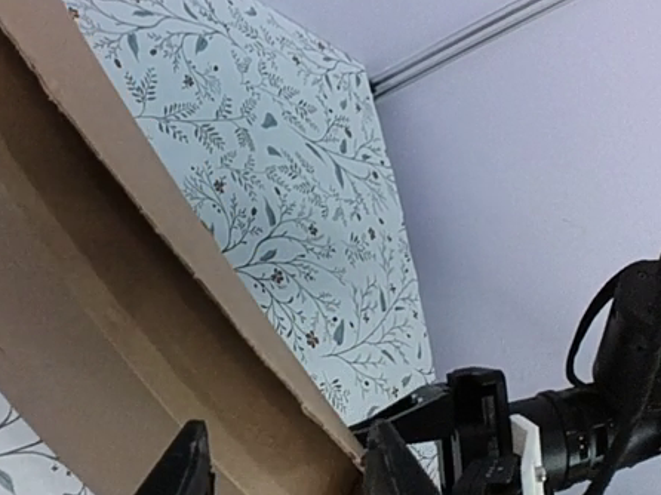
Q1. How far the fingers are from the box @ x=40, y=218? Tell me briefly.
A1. Approximately 11.8 cm.

